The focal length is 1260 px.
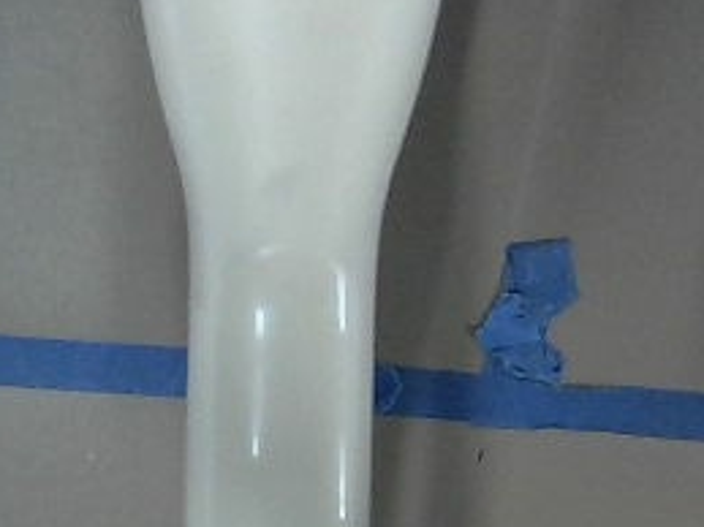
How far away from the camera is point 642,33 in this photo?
206mm

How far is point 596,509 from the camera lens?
24.1 cm

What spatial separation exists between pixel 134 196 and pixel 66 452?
0.163ft

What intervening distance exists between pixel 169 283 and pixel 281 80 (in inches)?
2.07

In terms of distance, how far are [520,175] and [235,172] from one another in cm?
5.7

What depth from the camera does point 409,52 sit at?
0.582 feet

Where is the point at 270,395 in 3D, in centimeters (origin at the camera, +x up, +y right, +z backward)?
(-1.9, -1.2, -18.3)

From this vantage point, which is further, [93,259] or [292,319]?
[93,259]

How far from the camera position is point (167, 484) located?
0.226m

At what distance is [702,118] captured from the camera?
0.214m

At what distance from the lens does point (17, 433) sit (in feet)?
0.713

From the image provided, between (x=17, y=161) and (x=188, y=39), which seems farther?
(x=17, y=161)

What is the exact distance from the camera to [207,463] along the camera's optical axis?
188 millimetres

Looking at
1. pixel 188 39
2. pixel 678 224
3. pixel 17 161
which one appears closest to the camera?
pixel 188 39

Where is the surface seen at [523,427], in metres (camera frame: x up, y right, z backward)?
(-0.029, 0.030, -0.231)

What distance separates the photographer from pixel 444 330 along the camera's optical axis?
0.221 metres

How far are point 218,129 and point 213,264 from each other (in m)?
0.020

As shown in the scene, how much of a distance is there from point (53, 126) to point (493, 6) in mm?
71

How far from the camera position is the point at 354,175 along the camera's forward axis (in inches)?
7.06

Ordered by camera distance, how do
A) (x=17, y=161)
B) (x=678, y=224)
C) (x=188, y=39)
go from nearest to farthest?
(x=188, y=39) < (x=17, y=161) < (x=678, y=224)

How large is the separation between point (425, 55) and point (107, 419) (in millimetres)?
86

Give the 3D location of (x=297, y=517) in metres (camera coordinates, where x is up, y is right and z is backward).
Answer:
(-0.038, -0.008, -0.187)

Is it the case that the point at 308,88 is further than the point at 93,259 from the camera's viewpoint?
No
